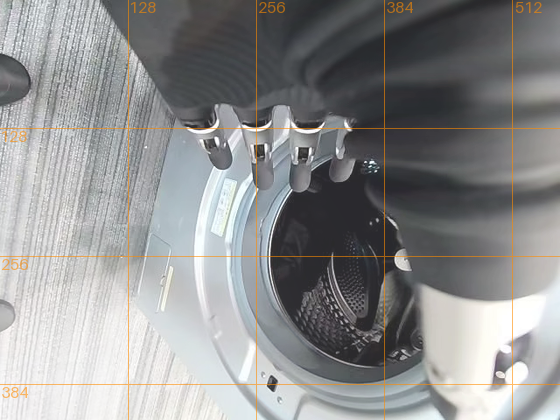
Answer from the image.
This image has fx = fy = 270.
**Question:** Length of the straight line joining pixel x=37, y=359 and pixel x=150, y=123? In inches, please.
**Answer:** The estimated distance from pixel x=150, y=123 to pixel x=37, y=359 is 18.1 in.

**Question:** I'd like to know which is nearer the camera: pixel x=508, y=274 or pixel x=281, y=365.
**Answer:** When pixel x=508, y=274 and pixel x=281, y=365 are compared by distance to the camera, the closer is pixel x=508, y=274.

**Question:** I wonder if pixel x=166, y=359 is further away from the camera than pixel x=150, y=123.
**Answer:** yep

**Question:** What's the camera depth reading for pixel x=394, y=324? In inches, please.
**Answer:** Pixel x=394, y=324 sits 23.7 in from the camera.

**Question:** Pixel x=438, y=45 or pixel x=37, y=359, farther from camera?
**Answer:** Of pixel x=438, y=45 and pixel x=37, y=359, the one sitting further away is pixel x=37, y=359.

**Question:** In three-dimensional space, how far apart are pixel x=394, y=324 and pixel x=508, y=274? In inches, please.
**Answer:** distance from pixel x=394, y=324 to pixel x=508, y=274 is roughly 24.4 in

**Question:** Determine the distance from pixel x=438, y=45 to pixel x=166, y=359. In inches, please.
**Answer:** The estimated distance from pixel x=166, y=359 to pixel x=438, y=45 is 29.2 in.

